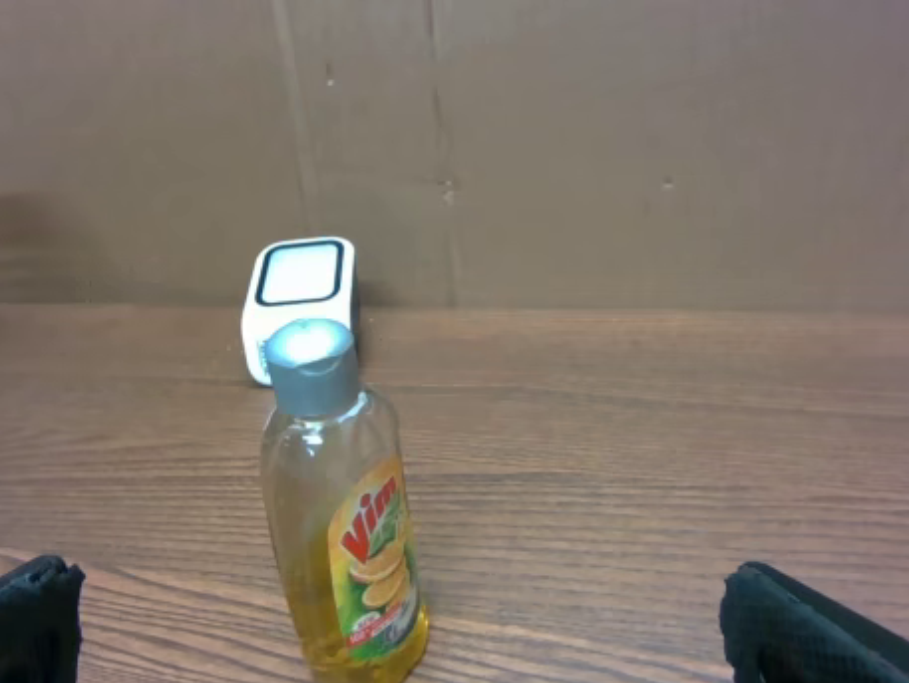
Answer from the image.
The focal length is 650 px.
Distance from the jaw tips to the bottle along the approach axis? 112 mm
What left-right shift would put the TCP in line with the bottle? 29 mm left
